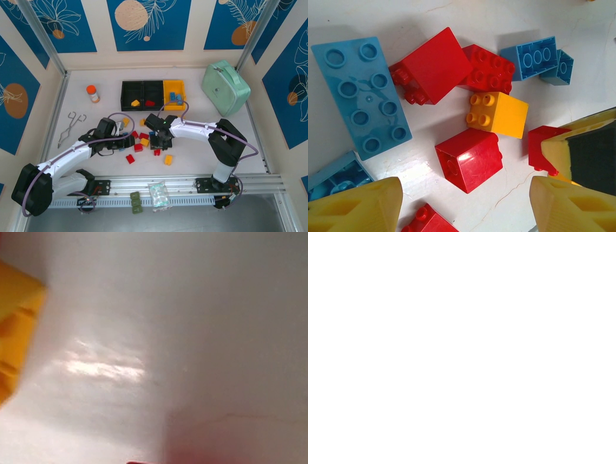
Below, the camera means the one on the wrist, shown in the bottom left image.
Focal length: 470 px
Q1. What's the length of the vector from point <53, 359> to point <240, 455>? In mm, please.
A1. 49mm

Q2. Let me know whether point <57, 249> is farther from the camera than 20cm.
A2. no

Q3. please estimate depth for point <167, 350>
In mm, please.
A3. 102mm

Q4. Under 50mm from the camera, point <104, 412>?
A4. no

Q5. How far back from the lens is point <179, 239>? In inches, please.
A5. 3.6in

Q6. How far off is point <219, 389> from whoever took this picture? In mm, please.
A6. 102mm

